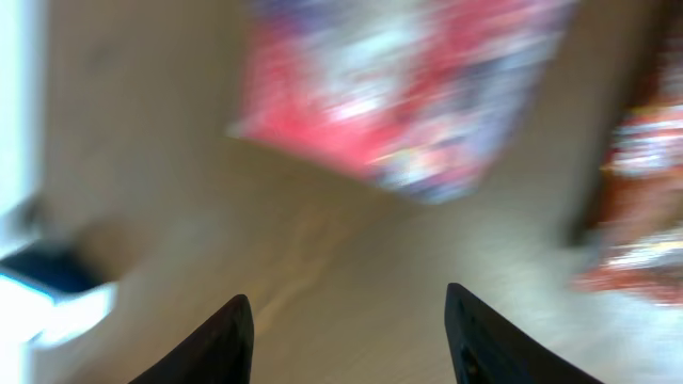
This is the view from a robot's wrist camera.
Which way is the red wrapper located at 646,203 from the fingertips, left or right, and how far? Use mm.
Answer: 145mm right
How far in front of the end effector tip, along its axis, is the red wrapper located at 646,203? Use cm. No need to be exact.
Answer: approximately 7cm
